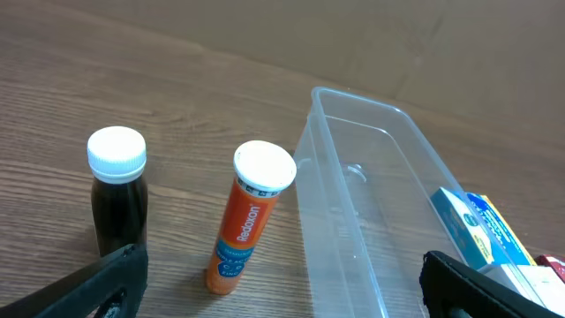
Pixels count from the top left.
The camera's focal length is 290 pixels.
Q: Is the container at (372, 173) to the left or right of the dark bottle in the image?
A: Right.
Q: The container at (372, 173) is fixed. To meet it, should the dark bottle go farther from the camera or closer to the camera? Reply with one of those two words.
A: Farther.
